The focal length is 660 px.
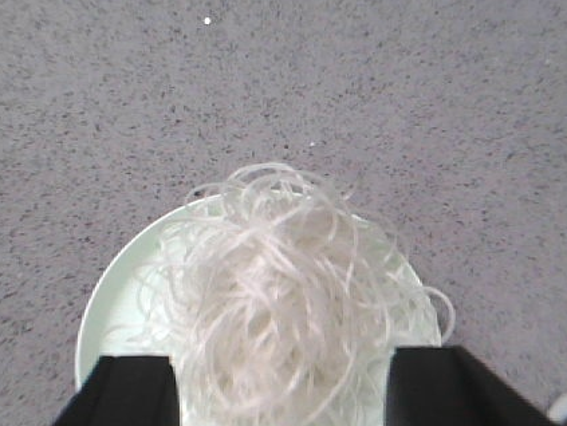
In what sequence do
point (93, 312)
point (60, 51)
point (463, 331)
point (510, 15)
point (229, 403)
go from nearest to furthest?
point (229, 403)
point (93, 312)
point (463, 331)
point (60, 51)
point (510, 15)

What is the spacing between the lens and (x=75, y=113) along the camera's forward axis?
42.9 cm

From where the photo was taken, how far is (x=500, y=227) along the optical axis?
1.300 ft

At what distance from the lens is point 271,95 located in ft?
1.45

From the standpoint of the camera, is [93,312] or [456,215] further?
[456,215]

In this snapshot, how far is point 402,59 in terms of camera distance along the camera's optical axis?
1.522 feet

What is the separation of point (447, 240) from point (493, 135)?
0.09 metres

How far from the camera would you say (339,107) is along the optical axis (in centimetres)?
44.0

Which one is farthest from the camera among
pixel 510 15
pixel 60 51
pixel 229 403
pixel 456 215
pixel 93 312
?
pixel 510 15

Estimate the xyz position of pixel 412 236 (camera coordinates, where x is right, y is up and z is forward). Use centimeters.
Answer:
(7.6, -1.4, 39.0)

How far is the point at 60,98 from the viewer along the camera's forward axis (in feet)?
1.43

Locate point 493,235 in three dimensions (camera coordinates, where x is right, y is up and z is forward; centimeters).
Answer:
(12.4, -1.3, 39.3)

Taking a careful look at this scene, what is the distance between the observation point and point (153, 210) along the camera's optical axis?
0.39 meters

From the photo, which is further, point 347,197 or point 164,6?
point 164,6

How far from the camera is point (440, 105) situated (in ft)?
1.46

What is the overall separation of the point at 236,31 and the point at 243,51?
0.065 ft

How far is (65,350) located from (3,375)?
0.03 meters

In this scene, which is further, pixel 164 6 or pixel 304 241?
pixel 164 6

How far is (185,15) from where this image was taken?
479mm

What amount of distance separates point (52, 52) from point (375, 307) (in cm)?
29.1

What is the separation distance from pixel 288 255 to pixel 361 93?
0.21 meters

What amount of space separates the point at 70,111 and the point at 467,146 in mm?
258

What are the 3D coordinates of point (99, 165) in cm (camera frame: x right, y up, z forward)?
(-11.4, 3.0, 40.9)
